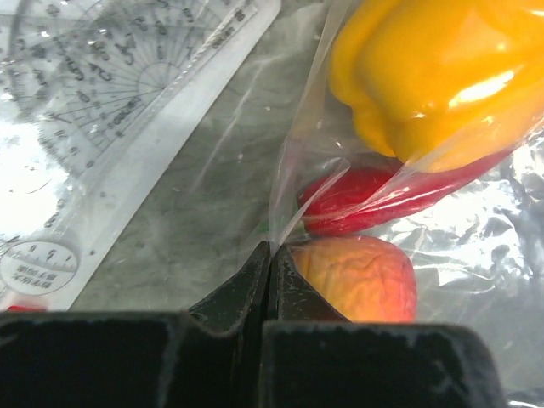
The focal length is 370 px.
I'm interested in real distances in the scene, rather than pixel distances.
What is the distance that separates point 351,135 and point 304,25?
0.159 ft

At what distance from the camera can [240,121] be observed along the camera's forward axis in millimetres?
150

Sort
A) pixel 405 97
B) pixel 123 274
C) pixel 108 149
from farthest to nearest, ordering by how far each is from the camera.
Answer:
1. pixel 123 274
2. pixel 108 149
3. pixel 405 97

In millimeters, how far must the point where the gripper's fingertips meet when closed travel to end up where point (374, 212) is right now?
45

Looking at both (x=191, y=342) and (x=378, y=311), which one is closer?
(x=191, y=342)

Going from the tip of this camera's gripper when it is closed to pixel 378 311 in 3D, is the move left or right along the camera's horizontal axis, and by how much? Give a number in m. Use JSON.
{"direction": "right", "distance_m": 0.040}

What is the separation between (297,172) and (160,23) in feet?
0.261

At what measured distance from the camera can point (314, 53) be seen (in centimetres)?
14.9

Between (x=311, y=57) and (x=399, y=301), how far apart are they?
0.105m

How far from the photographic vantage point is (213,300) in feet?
0.287

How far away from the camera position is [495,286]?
24.8 centimetres

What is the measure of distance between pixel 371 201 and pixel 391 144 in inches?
1.25

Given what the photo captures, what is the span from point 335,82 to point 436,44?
3.7cm

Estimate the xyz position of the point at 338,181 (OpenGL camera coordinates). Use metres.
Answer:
(0.029, 0.010, -0.158)

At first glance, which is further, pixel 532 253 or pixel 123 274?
pixel 532 253

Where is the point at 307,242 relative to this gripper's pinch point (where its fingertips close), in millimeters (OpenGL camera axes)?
(14, 2, -6)

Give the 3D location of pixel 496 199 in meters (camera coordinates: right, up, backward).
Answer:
(0.136, 0.003, -0.214)

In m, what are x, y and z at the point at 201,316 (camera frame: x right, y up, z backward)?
(-0.015, -0.023, -0.077)

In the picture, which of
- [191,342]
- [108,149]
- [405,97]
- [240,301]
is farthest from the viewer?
[108,149]

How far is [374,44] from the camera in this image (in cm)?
11.2

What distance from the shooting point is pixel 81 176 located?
0.135 meters

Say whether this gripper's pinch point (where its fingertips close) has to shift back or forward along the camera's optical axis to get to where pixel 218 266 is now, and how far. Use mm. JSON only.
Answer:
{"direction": "forward", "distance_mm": 26}

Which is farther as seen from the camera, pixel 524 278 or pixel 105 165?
pixel 524 278

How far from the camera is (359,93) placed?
0.125 metres

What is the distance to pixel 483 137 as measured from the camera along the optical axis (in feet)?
0.381

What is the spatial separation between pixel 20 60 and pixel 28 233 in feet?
0.194

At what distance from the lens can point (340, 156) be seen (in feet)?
0.540
